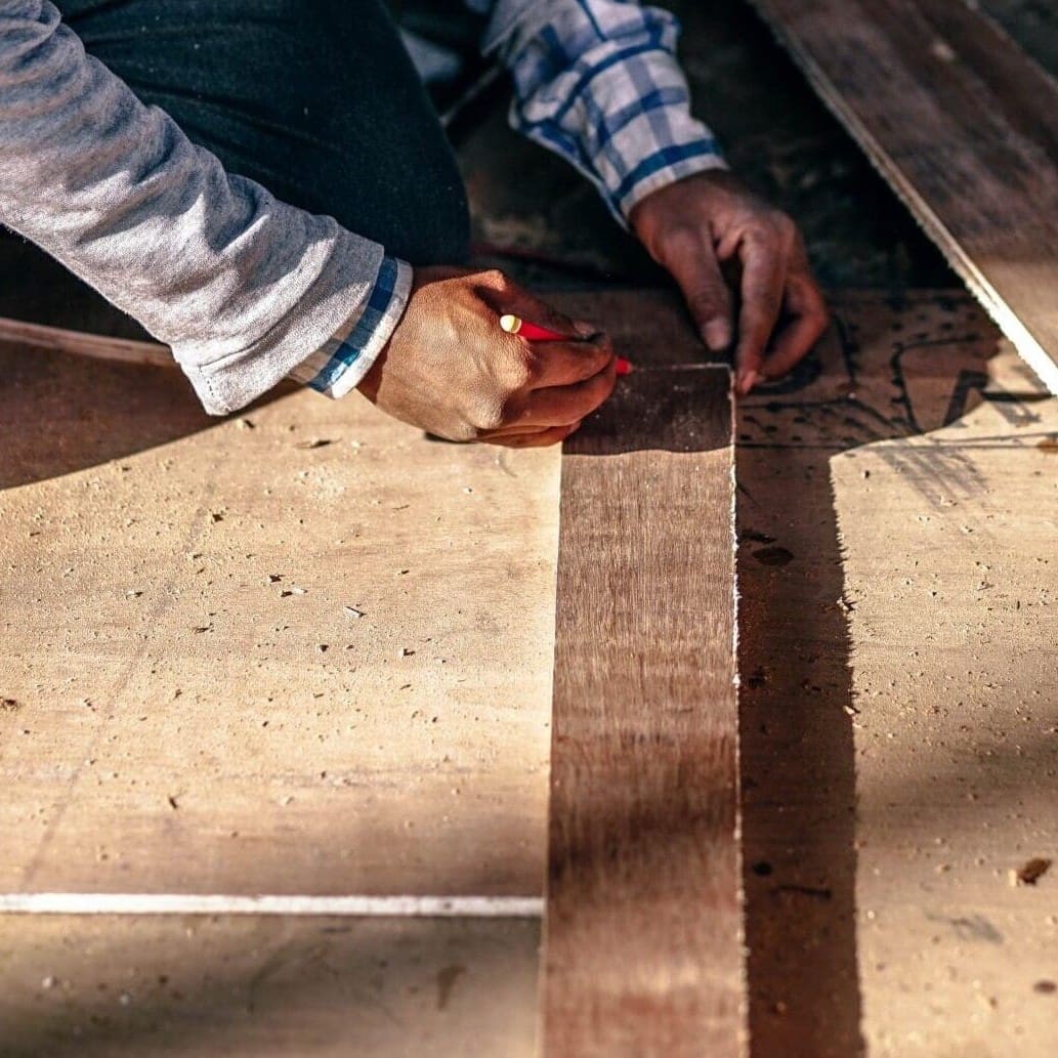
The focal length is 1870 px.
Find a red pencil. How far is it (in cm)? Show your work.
Location: (548, 337)
Endpoints: (500, 319), (631, 367)
Size in pixels = sqrt((631 - 500)**2 + (367 - 319)**2) = 140 px
Real size ~ 7.8 cm
Distance from the camera = focal length * real size / size in pixels = 1870 * 7.8 / 140 = 104.2 cm
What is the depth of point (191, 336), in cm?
103.0
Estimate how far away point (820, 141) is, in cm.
153.4
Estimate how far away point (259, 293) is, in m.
1.02
